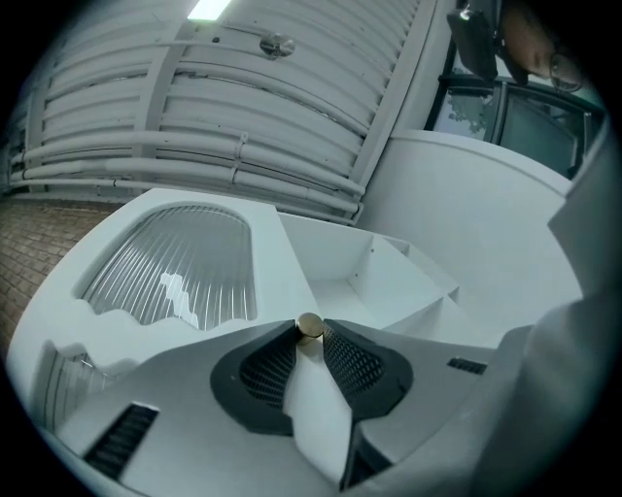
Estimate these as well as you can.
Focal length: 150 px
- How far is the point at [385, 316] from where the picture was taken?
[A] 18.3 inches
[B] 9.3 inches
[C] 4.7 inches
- A
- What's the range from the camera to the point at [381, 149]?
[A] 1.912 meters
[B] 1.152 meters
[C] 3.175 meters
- B
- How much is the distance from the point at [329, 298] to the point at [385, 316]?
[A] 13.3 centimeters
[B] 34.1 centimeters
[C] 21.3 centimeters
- C
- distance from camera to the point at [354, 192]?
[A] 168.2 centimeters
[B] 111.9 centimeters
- B
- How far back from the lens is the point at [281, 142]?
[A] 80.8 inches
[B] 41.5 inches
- B
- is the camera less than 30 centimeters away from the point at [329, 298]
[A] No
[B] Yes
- A
